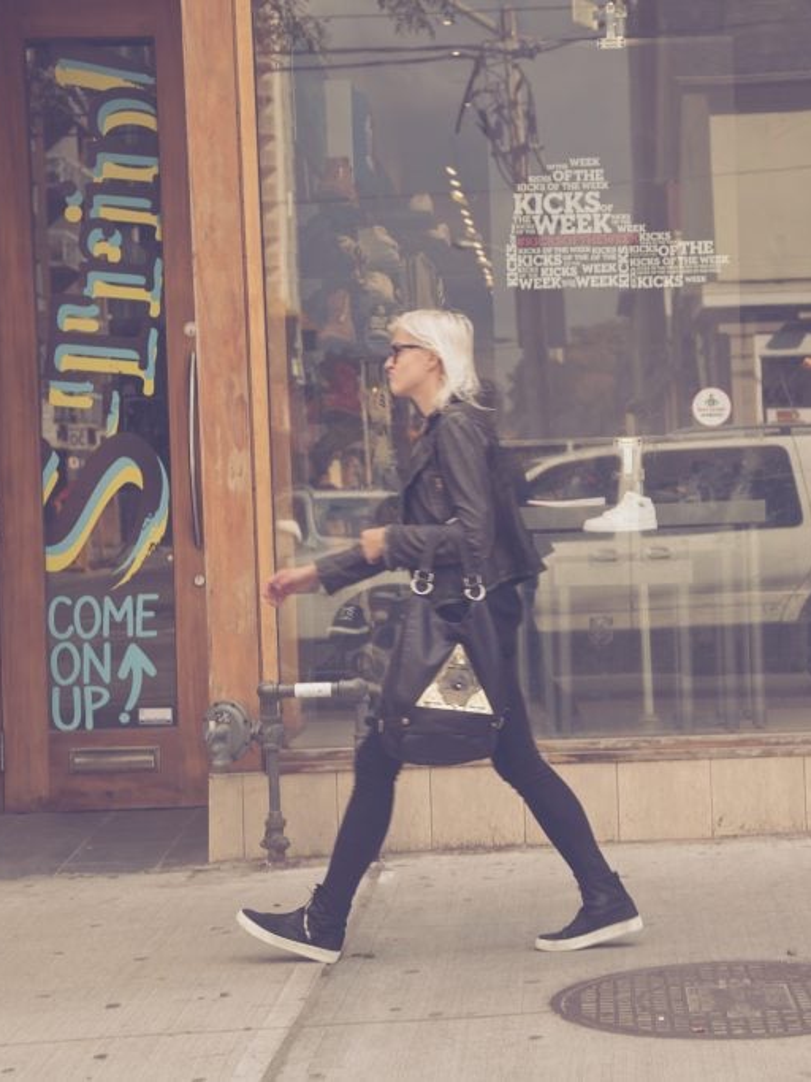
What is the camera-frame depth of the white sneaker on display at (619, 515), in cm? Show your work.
Edge pixels: (583, 523), (657, 518)
True size parallel to the image plane ≈ 27.1 cm
Apparent size = sqrt((657 - 583)^2 + (523 - 518)^2) = 74 px
Focal length ≈ 2120 px
Distance from the camera = focal length * true size / apparent size = 2120 * 27.1 / 74 = 776.4 cm
